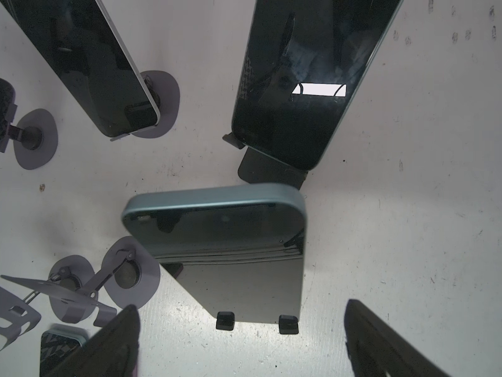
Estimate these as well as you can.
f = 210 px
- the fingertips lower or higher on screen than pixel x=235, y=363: higher
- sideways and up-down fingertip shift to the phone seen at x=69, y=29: left 13 centimeters, up 13 centimeters
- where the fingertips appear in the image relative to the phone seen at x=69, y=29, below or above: below
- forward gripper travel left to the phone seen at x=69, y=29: 15 centimeters
